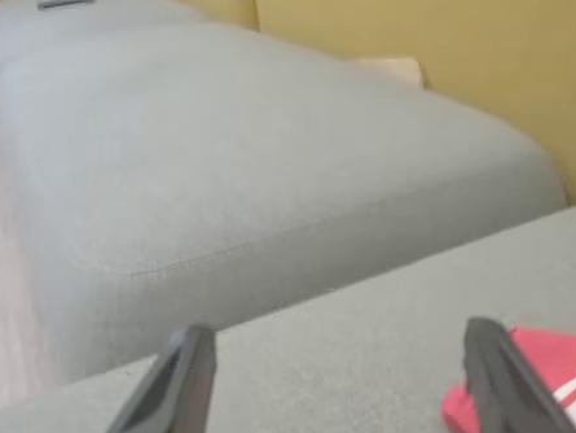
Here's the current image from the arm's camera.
Q: From the camera's point of view, which is nearer: point 395,257 or point 422,287?
A: point 422,287
Q: Estimate depth: point 288,226. (in cm) No need to be exact. Leave out the unit.
A: 59
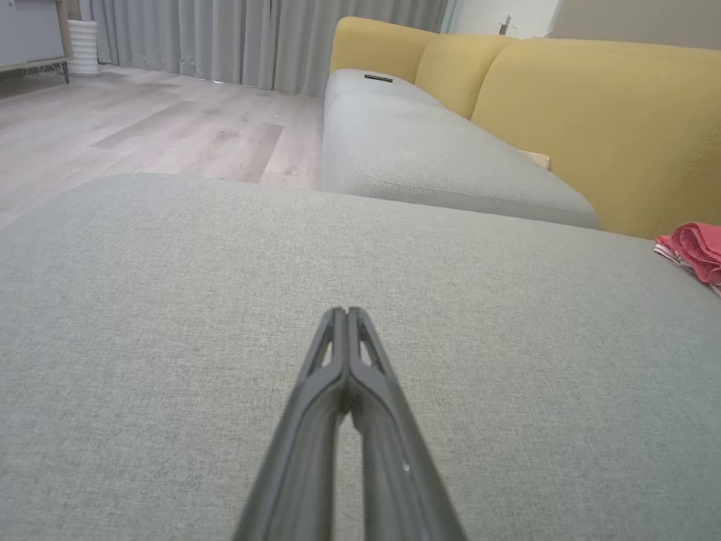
Q: From the camera's point of view, which is nearer: point 399,57 or point 517,231?
A: point 517,231
Q: Estimate depth: point 471,219. (in cm) No need to be exact. Leave out the unit.
A: 48
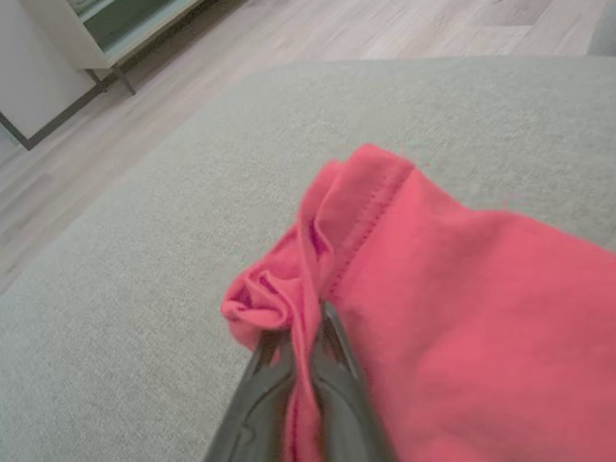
Q: From the camera's point of view, which is nearer: point 564,218 or point 430,116?
A: point 564,218
Q: Estimate depth: point 417,138. (in cm) No need to be exact. Leave out the unit.
A: 27
